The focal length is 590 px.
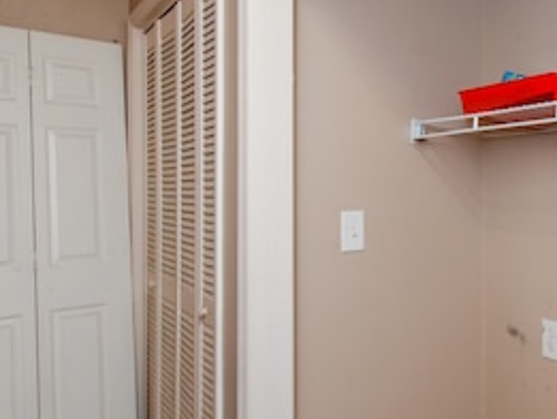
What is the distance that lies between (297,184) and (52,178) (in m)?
1.40

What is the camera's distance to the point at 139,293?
283cm

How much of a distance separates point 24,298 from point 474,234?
1789mm

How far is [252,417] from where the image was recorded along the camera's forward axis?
63.0 inches

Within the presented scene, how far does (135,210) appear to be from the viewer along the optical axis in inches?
112

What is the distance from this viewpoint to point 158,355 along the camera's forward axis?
2.62 metres

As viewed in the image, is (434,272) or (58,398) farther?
(58,398)

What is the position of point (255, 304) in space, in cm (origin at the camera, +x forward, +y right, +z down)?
(158, -4, 24)

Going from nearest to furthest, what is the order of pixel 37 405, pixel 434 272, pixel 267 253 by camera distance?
pixel 267 253
pixel 434 272
pixel 37 405

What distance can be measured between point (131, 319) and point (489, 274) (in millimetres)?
1587

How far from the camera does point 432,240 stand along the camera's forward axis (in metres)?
1.88

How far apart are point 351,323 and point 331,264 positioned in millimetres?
194

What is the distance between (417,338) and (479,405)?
1.26ft

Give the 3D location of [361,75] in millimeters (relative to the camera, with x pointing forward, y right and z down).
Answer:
(1776, 258, -404)

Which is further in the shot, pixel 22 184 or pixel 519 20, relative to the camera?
pixel 22 184

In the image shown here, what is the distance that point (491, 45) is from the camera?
1.91 m

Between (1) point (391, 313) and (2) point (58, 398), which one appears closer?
(1) point (391, 313)

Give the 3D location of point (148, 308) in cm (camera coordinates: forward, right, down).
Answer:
(279, -51, 42)

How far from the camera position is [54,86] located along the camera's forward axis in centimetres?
276

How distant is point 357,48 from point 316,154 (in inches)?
14.0

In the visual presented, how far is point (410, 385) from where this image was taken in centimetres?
188

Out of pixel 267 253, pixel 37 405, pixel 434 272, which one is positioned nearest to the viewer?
pixel 267 253

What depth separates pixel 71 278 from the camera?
2754mm
